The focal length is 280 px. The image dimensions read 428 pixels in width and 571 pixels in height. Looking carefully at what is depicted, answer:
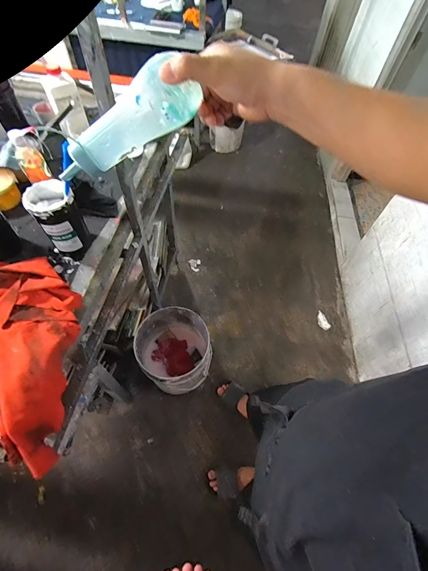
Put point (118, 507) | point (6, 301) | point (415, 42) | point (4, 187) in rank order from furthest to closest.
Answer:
point (415, 42) > point (118, 507) > point (4, 187) > point (6, 301)

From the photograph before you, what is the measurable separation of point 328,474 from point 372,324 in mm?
1203

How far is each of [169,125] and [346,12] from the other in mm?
2666

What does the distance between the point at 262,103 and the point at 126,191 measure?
55.2cm

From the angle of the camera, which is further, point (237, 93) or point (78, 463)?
point (78, 463)

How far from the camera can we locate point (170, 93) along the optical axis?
31.5 centimetres

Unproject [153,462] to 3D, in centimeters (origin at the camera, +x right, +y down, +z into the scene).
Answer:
(-26.2, 77.2, 123.2)

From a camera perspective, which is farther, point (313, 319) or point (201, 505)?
point (313, 319)

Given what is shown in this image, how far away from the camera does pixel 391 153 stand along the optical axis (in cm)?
30.5

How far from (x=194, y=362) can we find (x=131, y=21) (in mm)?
1877

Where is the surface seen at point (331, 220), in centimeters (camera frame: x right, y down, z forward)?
(82.7, -45.3, 198.2)

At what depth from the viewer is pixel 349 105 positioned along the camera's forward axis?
0.299 meters

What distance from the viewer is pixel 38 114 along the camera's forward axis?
1.076m

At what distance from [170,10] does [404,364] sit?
2424 millimetres

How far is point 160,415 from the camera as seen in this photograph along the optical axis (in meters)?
1.308

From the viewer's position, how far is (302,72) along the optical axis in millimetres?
302

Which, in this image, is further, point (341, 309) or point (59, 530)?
point (341, 309)

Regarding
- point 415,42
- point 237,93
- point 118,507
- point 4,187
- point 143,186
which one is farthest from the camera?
point 415,42

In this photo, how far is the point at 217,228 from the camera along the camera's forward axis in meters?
1.941

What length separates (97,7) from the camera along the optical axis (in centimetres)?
172.8

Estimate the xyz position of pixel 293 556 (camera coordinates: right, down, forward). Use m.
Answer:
(0.094, 0.318, 0.332)

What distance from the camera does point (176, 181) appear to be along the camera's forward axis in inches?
86.48

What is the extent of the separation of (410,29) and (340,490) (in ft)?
6.499
